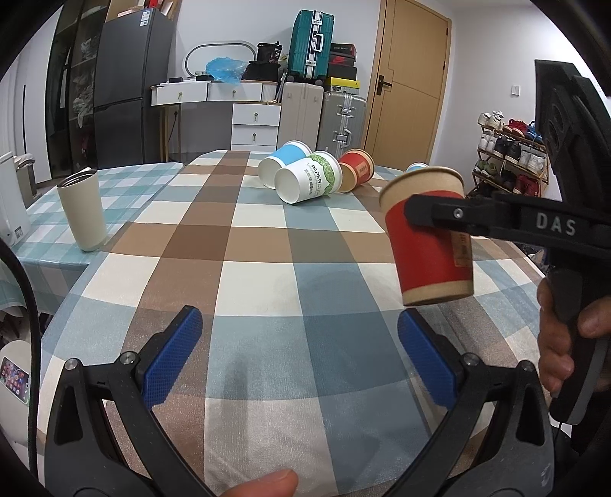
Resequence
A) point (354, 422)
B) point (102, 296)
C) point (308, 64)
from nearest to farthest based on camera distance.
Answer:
point (354, 422)
point (102, 296)
point (308, 64)

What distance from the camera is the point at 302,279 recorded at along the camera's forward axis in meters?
0.227

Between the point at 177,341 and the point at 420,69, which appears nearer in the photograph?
the point at 177,341

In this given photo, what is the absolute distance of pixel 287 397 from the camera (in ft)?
0.415

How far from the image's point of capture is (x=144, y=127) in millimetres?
1713

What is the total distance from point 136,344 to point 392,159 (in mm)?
3317

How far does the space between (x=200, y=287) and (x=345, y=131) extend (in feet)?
7.396

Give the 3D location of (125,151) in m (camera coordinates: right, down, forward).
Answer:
(-1.622, -0.875, 1.616)

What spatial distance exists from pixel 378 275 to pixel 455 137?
10.967 ft

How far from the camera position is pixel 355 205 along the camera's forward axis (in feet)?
1.314

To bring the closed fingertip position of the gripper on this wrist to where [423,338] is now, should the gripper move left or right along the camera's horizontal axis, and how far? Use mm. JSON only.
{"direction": "right", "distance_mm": 52}

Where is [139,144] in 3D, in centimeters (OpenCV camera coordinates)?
(-154.6, -97.7, 173.9)

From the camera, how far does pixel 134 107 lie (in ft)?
4.910

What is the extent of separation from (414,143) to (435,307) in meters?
3.298

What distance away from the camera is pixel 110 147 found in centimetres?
146.0

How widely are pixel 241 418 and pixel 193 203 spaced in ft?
1.011

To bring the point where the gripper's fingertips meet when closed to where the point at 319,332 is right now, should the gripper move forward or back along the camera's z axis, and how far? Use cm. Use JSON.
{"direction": "forward", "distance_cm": 4.5}

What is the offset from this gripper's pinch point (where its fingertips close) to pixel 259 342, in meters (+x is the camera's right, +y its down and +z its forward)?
(-0.029, 0.036, 0.030)

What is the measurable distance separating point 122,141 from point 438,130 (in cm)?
387.6

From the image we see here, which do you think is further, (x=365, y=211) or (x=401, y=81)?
(x=401, y=81)

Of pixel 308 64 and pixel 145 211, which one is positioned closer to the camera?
pixel 145 211

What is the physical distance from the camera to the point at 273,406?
120 millimetres

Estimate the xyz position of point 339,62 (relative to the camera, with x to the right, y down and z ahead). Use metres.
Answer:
(0.397, -1.828, 1.817)

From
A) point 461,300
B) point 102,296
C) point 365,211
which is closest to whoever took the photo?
point 102,296

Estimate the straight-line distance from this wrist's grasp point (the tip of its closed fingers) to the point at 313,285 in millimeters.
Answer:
92

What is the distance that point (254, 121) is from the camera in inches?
75.05

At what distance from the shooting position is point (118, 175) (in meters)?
0.700
